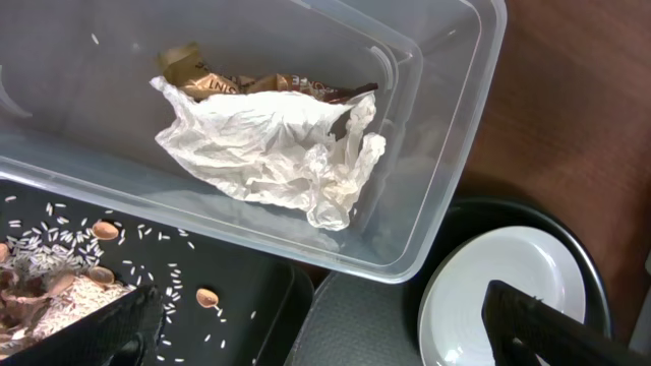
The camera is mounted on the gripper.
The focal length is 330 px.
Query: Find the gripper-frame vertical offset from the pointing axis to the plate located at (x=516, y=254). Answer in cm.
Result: Down: 14.0 centimeters.
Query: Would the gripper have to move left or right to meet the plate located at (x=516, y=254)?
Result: Right.
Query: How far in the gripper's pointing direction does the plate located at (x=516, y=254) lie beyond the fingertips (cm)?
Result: Roughly 19.8 centimeters.
